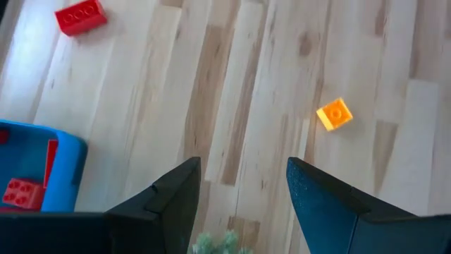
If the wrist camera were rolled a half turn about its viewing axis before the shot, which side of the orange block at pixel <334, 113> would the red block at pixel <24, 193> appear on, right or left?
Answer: Right.
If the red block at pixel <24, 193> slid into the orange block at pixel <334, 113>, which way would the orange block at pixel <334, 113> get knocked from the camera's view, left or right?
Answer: Right.
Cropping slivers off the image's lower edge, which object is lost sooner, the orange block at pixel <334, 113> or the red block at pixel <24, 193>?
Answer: The red block.
